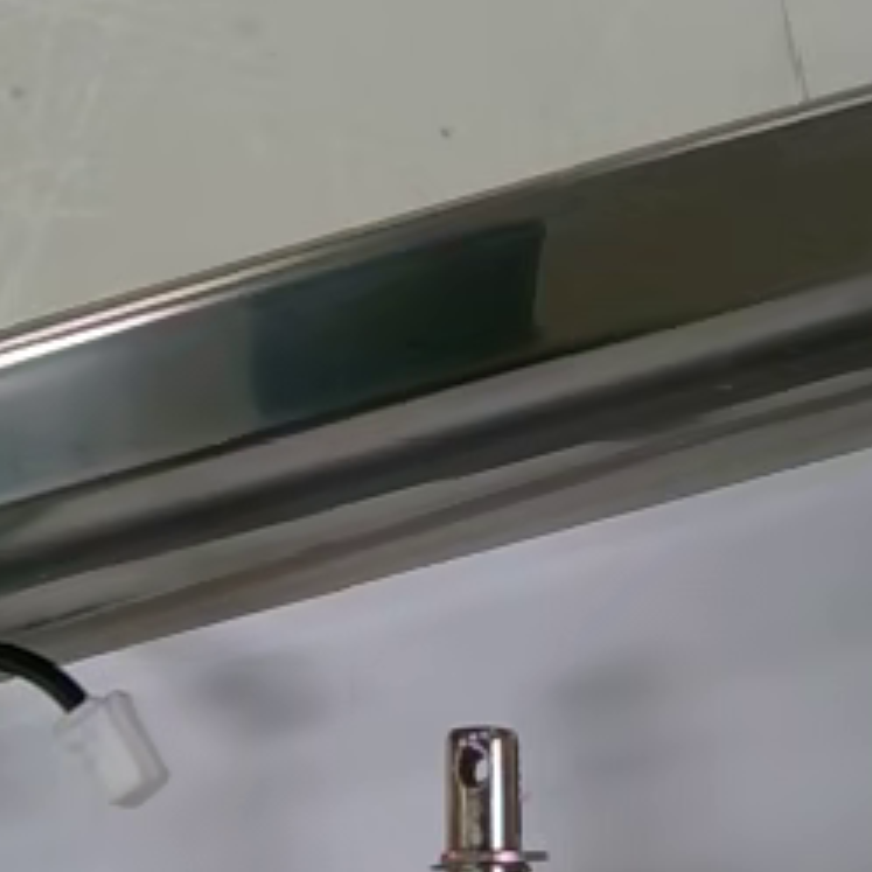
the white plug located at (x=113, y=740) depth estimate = 13 centimeters
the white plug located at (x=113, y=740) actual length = 1 centimeter
